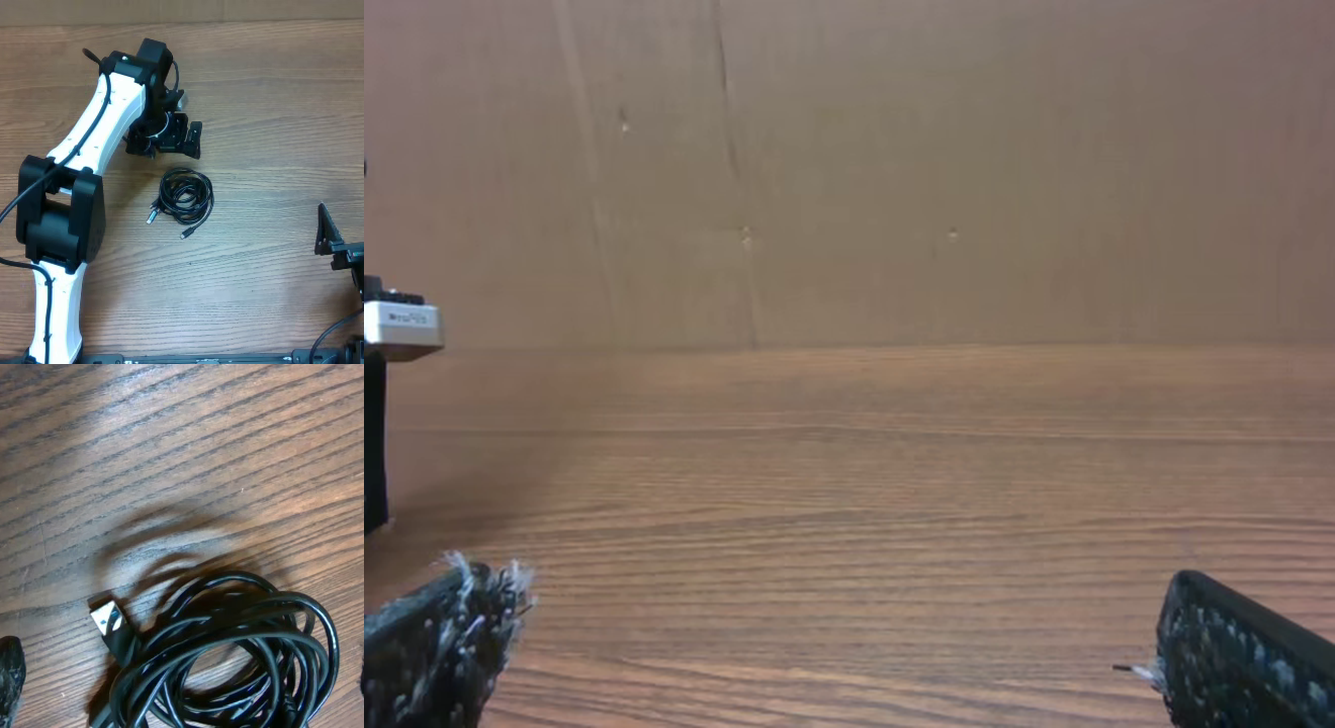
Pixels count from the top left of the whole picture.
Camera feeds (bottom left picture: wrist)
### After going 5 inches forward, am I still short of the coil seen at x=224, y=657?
No.

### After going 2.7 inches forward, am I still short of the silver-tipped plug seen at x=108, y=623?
No.

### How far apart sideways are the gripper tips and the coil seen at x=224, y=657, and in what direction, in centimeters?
Estimate: 1.6 centimeters to the right.

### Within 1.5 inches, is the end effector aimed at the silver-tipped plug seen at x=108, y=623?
No.

